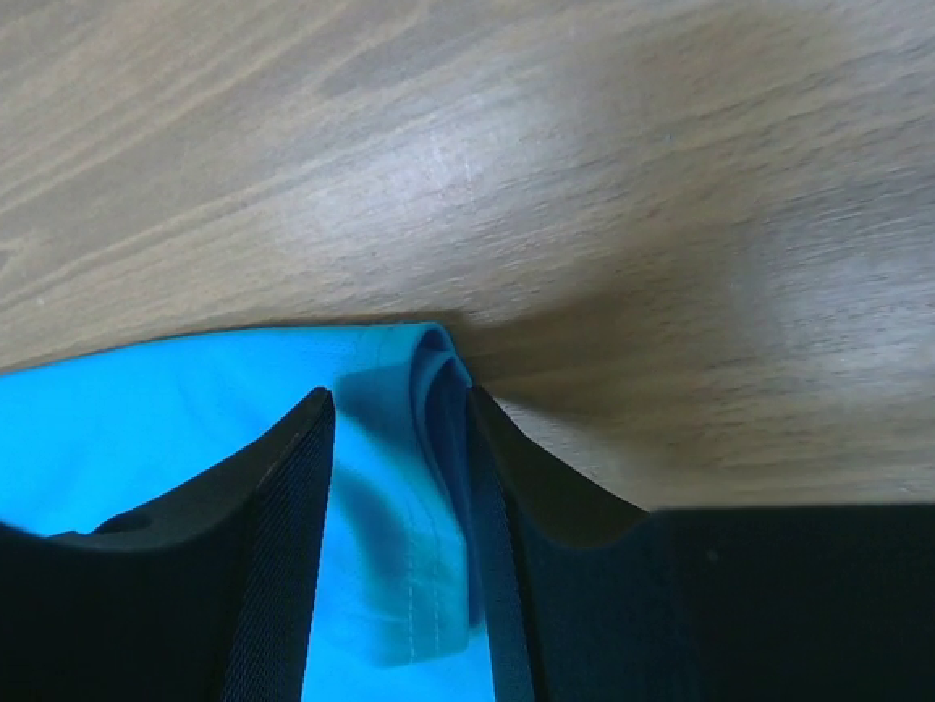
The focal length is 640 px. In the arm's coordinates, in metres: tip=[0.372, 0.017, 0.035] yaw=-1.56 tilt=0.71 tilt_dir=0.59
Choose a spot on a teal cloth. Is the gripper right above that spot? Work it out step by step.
Teal cloth: pixel (55, 447)
Where the gripper would land: (405, 395)
Error right in the image ≈ -0.153 m
Error up in the image ≈ -0.053 m
Image right, in the arm's axes = (cos(yaw), sin(yaw)) = (cos(-1.56), sin(-1.56)) = (0.011, -1.000)
Image up, in the arm's axes = (-sin(yaw), cos(yaw)) = (1.000, 0.011)
Move = error right × image right + error up × image up = -0.153 × (0.011, -1.000) + (-0.053) × (1.000, 0.011) = (-0.055, 0.152) m
Goal = tip + move = (0.372, 0.017) + (-0.055, 0.152) = (0.317, 0.169) m
Length of the move = √((-0.055)² + 0.152²) = 0.162 m
Lined up (within 0.02 m)? 0.162 ≥ 0.02, so no
